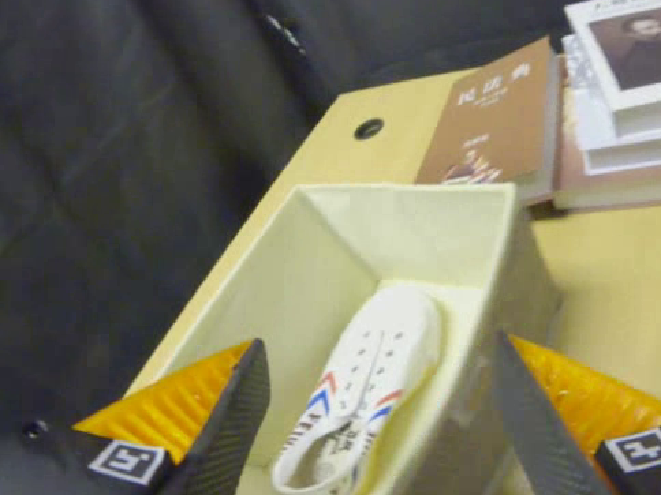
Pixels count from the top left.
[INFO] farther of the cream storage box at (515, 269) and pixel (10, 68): Pixel (10, 68)
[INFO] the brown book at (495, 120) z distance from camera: 46.2 cm
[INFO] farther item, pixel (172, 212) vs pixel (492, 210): Pixel (172, 212)
